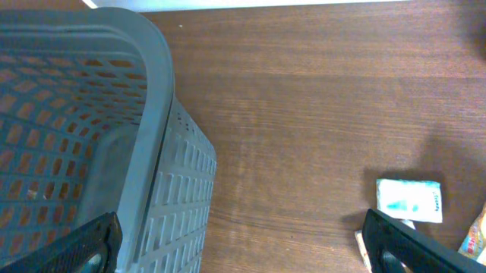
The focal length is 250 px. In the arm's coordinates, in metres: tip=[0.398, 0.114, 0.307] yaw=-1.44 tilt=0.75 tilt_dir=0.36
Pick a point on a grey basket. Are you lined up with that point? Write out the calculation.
Grey basket: at (107, 150)
Spot straight below the gripper: (283, 209)
Gap right in the picture ~ -0.307 m
Gap up in the picture ~ 0.097 m
Picture right, in the arm's axes = (cos(yaw), sin(yaw)) = (cos(-1.44), sin(-1.44)) = (0.130, -0.991)
Picture up, in the arm's axes = (-sin(yaw), cos(yaw)) = (0.991, 0.130)
Move = gap right * picture right + gap up * picture up = -0.307 * (0.130, -0.991) + 0.097 * (0.991, 0.130) = (0.056, 0.317) m
Target = tip + move = (0.398, 0.114) + (0.056, 0.317) = (0.454, 0.431) m
Distance to move = sqrt(0.056**2 + 0.317**2) = 0.322 m
Lined up (within 0.02 m)? 0.322 >= 0.02, so no
